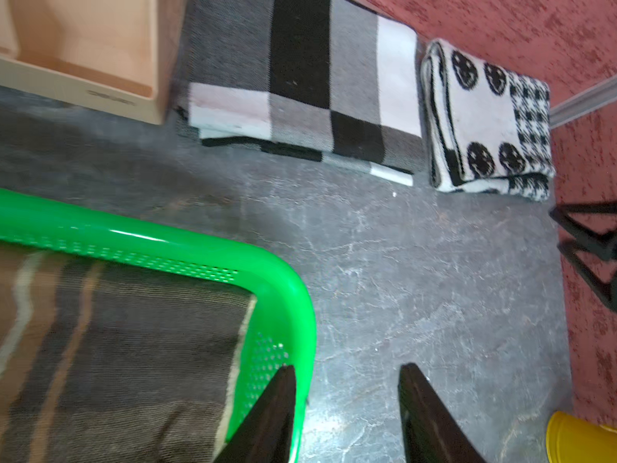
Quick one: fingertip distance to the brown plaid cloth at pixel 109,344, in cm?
20.4 centimeters.
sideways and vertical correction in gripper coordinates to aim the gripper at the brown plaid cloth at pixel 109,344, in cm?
17.7 centimeters to the left; 7.1 centimeters down.
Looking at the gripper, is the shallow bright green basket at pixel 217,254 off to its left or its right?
Left.
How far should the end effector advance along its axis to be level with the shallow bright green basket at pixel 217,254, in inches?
3.7 inches.
